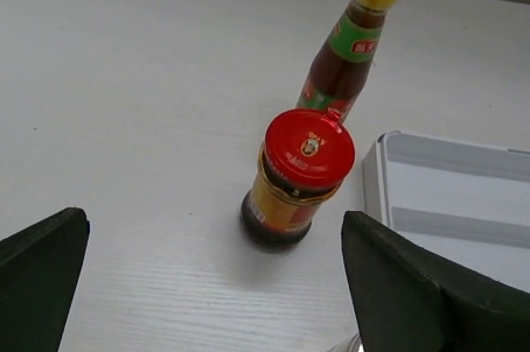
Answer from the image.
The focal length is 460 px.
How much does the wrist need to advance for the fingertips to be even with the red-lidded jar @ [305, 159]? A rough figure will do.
Looks like 13 cm.

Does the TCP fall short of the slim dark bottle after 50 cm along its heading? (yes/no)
no

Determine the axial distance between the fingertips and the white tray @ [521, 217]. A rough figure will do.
Roughly 18 cm ahead of the tips.

